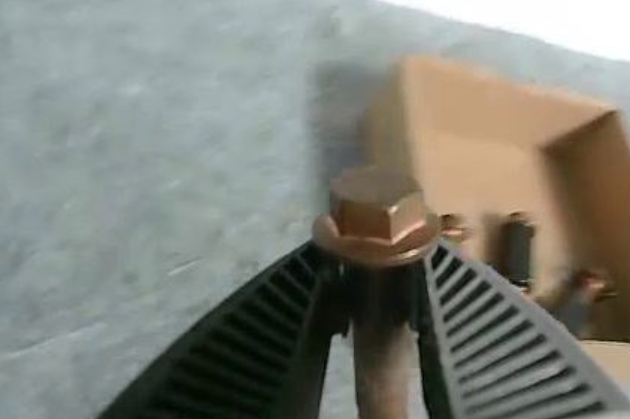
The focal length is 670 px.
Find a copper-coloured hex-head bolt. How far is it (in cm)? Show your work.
Pixel: (379, 224)
Edges: (331, 204), (438, 236)
Apparent size = √((438 - 331)² + (236 - 204)²) = 112 px
Real size ≈ 2.0 cm
Distance = focal length × real size / apparent size = 670 × 2.0 / 112 = 12.0 cm
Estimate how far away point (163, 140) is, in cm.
32.2
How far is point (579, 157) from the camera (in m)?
0.44
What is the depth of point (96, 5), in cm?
35.5
